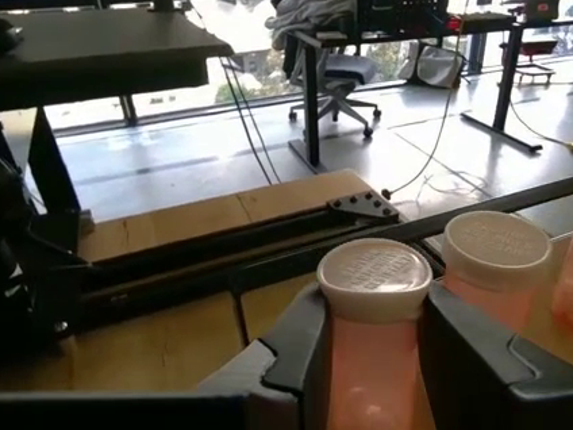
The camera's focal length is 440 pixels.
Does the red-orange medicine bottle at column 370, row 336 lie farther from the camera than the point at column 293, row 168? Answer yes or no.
no
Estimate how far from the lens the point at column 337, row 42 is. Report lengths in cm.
about 201.1 cm
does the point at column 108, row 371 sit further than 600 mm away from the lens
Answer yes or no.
no
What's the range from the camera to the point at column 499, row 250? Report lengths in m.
about 0.102 m
